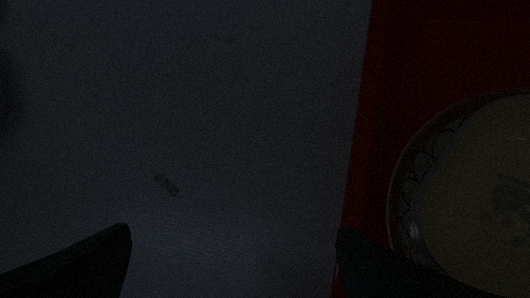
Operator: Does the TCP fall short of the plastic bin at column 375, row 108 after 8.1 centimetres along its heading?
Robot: Yes
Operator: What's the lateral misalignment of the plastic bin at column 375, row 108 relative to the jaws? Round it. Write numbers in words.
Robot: Right by ten centimetres
